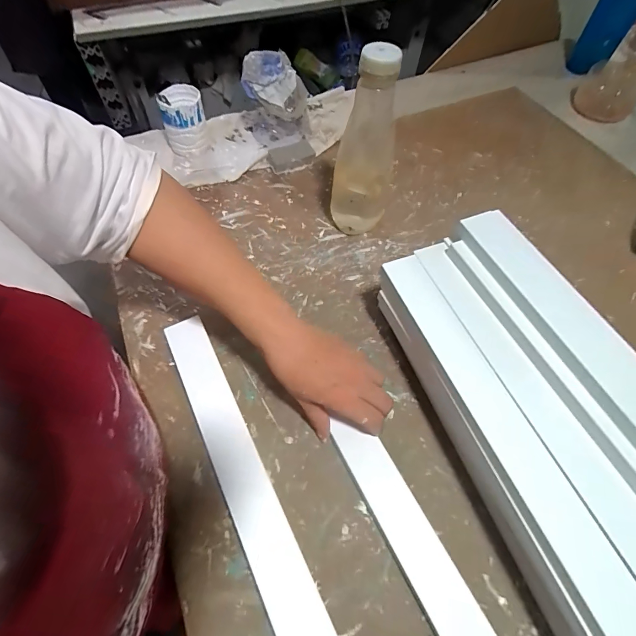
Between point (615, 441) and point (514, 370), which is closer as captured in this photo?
point (615, 441)

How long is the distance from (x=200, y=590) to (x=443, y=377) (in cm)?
27.6

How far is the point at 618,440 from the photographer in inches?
11.63

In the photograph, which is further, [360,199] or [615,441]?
[360,199]

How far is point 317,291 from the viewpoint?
1.560 feet

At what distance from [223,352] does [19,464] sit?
26.9 centimetres

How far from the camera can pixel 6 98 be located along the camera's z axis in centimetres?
20.8

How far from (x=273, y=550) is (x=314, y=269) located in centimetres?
31.8

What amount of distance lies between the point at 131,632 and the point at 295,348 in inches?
8.38

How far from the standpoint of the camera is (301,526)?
34.6 centimetres

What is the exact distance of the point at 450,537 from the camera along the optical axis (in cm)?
35.0

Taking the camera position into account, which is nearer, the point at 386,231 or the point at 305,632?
the point at 305,632

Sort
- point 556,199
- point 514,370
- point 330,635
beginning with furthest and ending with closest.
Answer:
point 556,199 > point 514,370 > point 330,635

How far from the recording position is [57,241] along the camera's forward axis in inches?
10.19

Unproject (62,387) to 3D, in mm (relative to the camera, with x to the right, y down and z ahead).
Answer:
(-133, 36, 190)

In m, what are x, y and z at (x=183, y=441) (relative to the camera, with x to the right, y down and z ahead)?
(-0.136, 0.124, 0.374)

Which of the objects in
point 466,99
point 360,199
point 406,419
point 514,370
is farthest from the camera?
point 466,99

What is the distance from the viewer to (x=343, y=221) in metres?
0.532

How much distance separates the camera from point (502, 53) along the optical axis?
0.807m

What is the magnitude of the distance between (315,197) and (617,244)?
0.444 meters

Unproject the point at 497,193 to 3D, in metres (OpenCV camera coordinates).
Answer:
(0.282, -0.198, 0.576)

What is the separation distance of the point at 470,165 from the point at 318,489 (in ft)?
1.787

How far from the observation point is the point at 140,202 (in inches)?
10.98
